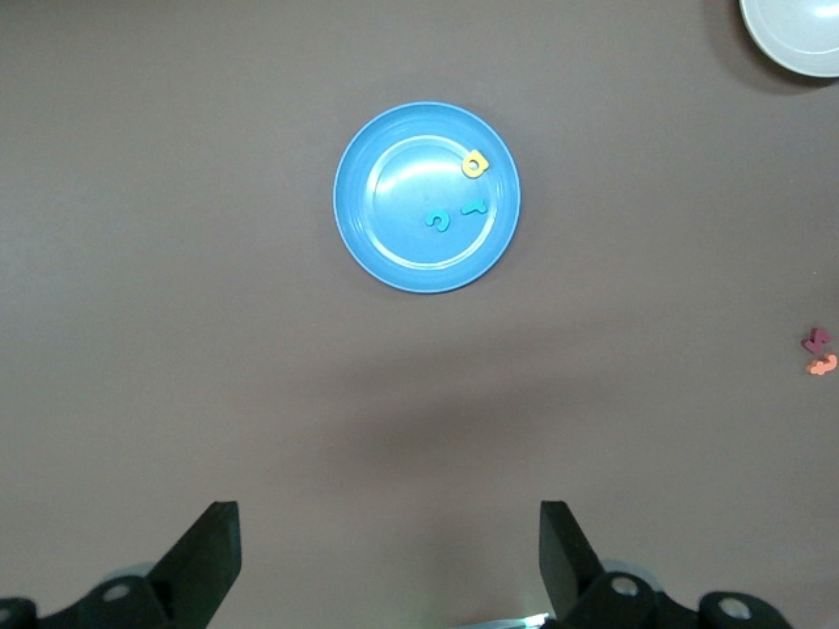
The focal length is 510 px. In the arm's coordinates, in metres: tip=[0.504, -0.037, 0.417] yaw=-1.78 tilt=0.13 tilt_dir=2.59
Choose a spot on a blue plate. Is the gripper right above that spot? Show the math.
Blue plate: at (426, 209)
Going straight down, the gripper lands at: (430, 296)
Error right in the image ≈ -0.003 m
Error up in the image ≈ 0.096 m
Image right, in the arm's axes = (cos(yaw), sin(yaw)) = (cos(-1.78), sin(-1.78)) = (-0.208, -0.978)
Image up, in the arm's axes = (-sin(yaw), cos(yaw)) = (0.978, -0.208)
Move = error right × image right + error up × image up = -0.003 × (-0.208, -0.978) + 0.096 × (0.978, -0.208) = (0.095, -0.017) m
Goal = tip + move = (0.504, -0.037) + (0.095, -0.017) = (0.599, -0.054) m
Length of the move = √(0.095² + (-0.017)²) = 0.097 m
Lined up (within 0.02 m)? 0.097 ≥ 0.02, so no
